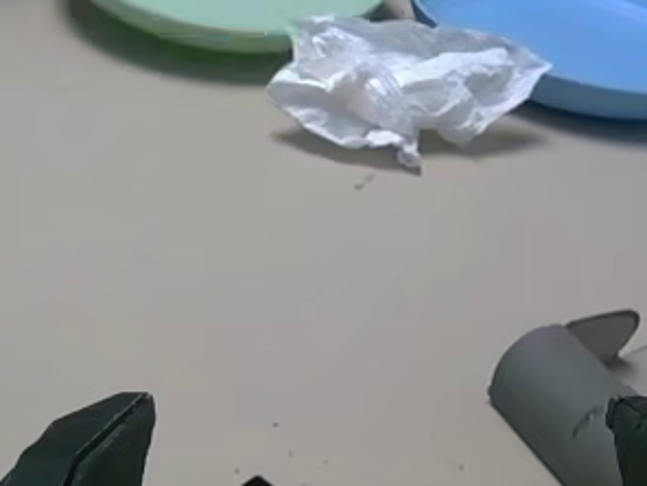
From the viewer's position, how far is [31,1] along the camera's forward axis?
1.463 ft

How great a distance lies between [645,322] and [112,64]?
25.7 cm

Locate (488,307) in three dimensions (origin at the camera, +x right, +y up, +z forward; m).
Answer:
(0.057, -0.023, 0.303)

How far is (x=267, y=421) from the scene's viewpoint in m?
0.242

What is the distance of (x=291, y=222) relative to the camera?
12.80 inches

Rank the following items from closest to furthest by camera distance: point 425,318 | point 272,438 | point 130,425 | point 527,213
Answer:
point 130,425 < point 272,438 < point 425,318 < point 527,213

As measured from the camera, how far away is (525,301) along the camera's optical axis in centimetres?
31.0

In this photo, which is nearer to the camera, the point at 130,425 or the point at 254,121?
the point at 130,425

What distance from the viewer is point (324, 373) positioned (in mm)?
263

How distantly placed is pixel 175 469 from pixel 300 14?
321mm

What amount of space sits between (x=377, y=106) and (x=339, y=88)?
0.68 inches

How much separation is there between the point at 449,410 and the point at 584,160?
0.187 m

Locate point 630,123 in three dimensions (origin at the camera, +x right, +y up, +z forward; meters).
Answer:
(0.152, 0.058, 0.444)

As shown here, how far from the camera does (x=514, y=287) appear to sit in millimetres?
315

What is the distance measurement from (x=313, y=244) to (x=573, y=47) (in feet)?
0.836

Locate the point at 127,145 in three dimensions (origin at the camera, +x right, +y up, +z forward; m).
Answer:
(-0.078, 0.039, 0.350)

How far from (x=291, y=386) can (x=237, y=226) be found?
0.269ft

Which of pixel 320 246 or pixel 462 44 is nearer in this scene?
pixel 320 246

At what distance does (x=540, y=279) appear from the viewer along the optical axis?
1.056ft

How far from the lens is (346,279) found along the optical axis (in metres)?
0.303

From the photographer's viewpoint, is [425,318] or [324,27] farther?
[324,27]

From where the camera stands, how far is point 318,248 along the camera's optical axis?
1.033 feet

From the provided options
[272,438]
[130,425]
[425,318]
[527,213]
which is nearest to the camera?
[130,425]
